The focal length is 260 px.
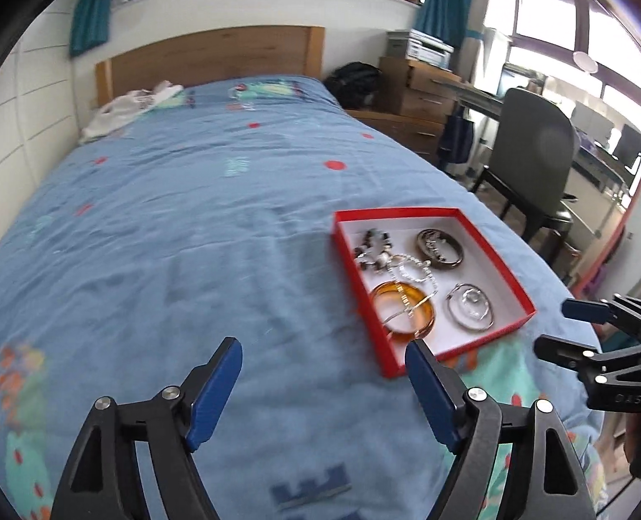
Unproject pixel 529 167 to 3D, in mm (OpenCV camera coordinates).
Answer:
(829, -383, 726)

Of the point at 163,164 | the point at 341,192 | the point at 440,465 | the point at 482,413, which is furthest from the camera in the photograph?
the point at 163,164

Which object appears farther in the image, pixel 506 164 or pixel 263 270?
pixel 506 164

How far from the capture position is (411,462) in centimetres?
14.9

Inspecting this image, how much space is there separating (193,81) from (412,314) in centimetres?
176.6

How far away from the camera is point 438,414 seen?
0.067 meters

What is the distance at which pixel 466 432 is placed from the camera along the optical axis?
53 millimetres

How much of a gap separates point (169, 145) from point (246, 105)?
20.66 inches

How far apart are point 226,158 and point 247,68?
1273 millimetres

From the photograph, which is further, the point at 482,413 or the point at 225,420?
the point at 225,420

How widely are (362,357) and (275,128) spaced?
696 mm

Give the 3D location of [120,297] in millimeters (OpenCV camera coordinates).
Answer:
(-236, 40, 235)

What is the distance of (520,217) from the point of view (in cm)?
131.3

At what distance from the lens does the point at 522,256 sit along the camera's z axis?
1.144ft

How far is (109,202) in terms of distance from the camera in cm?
37.2

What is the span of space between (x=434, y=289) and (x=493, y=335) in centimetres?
9.4

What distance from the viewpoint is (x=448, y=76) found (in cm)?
127.2

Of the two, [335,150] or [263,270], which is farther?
[335,150]

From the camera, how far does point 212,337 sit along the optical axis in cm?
21.6

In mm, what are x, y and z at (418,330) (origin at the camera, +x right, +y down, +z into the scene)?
(100, 70, 240)

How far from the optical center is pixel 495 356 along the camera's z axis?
21.5 centimetres

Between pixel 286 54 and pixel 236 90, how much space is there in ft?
1.817

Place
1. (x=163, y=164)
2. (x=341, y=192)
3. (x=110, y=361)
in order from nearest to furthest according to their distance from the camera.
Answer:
(x=110, y=361) < (x=341, y=192) < (x=163, y=164)
